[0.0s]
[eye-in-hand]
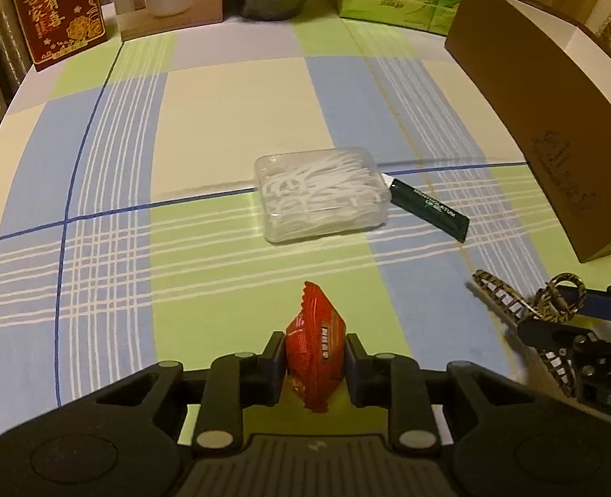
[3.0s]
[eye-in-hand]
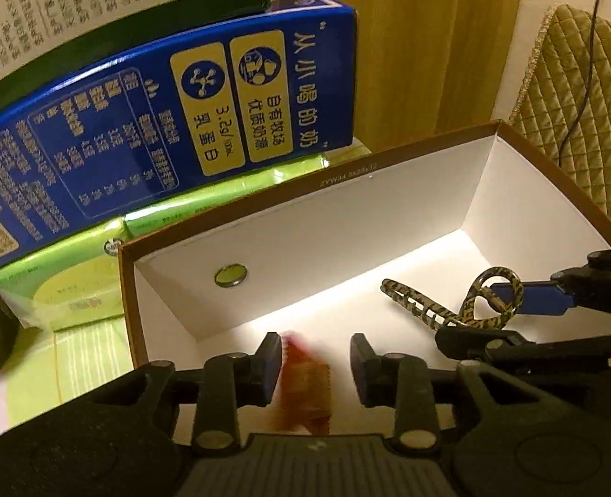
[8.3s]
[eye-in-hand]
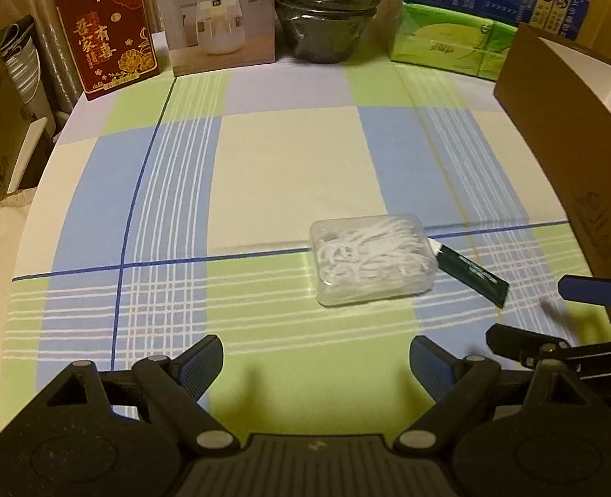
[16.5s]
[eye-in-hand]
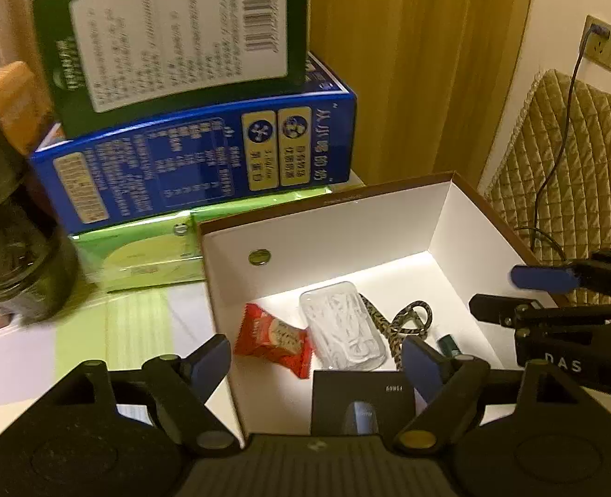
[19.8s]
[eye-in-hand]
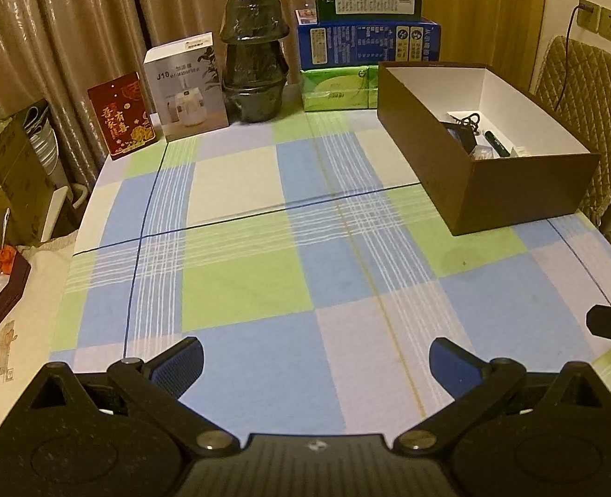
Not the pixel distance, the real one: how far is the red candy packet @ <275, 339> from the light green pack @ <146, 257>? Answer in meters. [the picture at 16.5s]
0.151 m
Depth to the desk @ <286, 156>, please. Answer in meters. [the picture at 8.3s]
0.311 m
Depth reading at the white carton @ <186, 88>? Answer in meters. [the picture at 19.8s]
0.576 m
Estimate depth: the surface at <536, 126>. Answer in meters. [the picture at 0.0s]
0.273 m
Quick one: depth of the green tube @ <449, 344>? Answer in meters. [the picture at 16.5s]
0.300 m
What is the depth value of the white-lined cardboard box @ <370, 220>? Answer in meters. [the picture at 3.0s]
0.216 m
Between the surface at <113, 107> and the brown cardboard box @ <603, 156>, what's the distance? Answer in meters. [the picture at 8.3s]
0.531 m
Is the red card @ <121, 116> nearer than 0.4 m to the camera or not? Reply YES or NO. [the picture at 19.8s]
NO
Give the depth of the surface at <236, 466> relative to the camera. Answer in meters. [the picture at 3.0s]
0.052 m
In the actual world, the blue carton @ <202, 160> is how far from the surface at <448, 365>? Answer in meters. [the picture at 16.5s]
0.239 m
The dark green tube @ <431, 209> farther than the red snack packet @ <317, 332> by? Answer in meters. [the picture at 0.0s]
0.114 m
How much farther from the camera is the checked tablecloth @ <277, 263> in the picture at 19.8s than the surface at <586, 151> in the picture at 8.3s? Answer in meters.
0.171 m
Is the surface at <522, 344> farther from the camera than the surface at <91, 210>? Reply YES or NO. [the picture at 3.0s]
NO
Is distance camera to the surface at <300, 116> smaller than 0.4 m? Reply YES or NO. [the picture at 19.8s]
NO
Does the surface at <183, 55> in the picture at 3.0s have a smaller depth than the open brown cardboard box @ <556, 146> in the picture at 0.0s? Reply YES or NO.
YES
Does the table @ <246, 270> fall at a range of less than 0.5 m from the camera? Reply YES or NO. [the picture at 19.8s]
YES
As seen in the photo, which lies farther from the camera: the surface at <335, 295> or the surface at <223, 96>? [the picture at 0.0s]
the surface at <223, 96>
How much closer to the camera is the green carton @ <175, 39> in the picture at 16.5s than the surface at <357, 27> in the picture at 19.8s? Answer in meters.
0.347 m
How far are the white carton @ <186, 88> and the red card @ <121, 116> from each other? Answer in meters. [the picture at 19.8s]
0.139 m
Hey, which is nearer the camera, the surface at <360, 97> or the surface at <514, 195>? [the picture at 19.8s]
the surface at <514, 195>
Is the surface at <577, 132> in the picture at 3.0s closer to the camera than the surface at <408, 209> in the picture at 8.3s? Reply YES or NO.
NO
